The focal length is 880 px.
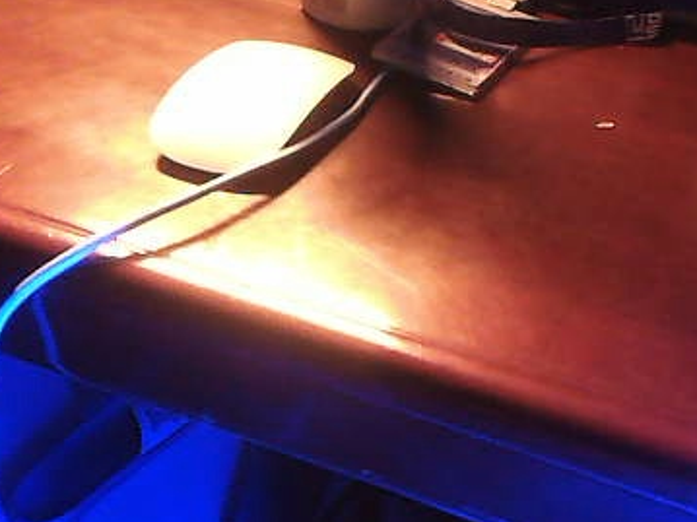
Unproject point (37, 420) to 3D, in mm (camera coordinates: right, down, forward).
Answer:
(-415, 215, 1262)

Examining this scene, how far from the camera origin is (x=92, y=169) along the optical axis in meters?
0.359

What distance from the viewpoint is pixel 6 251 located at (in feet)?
1.074

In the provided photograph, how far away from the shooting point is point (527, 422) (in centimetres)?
27.1

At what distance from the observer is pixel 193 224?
334 mm

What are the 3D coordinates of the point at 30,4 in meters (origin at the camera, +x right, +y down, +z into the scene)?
(-0.161, -0.132, 0.473)

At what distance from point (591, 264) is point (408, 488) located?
0.345 ft

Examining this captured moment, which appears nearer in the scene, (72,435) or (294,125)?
(294,125)

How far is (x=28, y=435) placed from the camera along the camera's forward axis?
1.243 meters

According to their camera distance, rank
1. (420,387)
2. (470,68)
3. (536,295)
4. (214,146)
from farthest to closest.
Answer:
(470,68)
(214,146)
(536,295)
(420,387)

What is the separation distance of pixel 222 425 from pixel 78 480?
0.951 metres

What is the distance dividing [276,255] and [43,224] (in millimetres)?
84

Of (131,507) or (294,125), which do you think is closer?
(294,125)

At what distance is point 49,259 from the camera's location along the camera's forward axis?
1.059 ft

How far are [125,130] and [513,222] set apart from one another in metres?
0.167

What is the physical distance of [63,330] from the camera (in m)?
0.342

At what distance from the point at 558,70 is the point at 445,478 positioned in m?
0.244

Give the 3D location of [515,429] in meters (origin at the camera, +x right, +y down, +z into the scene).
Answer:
(0.052, 0.053, 0.273)

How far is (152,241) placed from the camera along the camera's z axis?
12.77 inches

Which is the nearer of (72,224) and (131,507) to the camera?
(72,224)

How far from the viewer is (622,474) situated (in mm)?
262

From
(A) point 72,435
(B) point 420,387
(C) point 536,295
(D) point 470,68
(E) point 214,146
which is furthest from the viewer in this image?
(A) point 72,435

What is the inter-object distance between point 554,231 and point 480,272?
0.136ft
